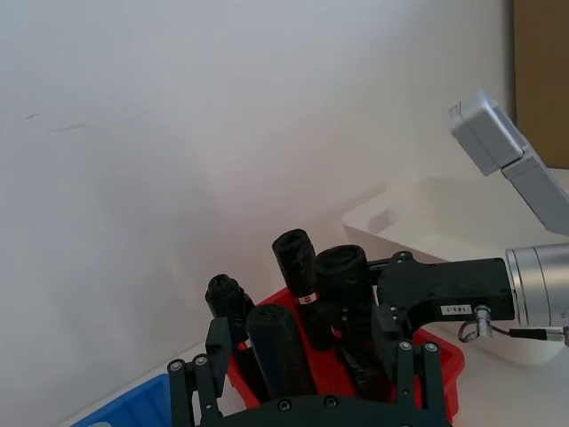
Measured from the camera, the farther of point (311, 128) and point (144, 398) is point (311, 128).
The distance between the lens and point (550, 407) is 31.5cm.
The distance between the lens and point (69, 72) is 40.4cm.
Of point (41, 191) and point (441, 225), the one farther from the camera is point (441, 225).
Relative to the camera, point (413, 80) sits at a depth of 65.3cm.
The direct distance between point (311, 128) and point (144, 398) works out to 43.5cm.
